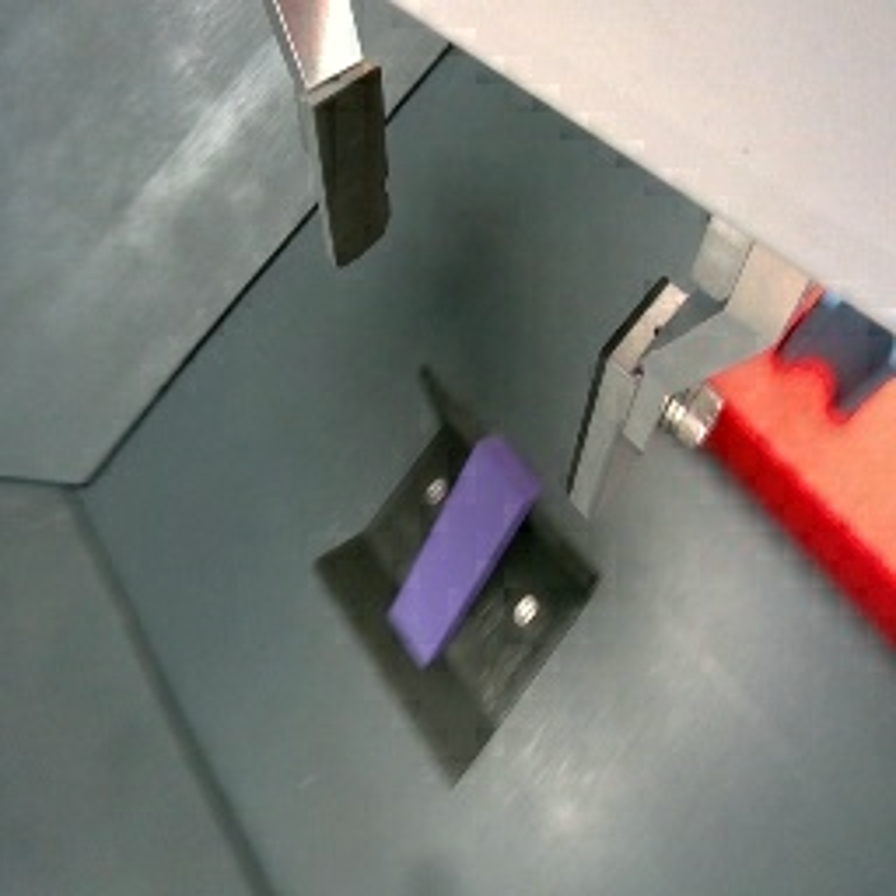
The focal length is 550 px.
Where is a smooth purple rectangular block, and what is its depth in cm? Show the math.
Location: (491, 491)
Edge pixels: (430, 533), (493, 572)
Size in the image = sqrt((493 - 430)^2 + (572 - 533)^2) = 74 px
Actual size: about 3.6 cm
Depth = focal length * actual size / size in the image = 550 * 3.6 / 74 = 26.8 cm
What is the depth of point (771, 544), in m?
0.304
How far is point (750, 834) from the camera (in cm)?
27.7
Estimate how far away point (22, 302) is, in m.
0.363
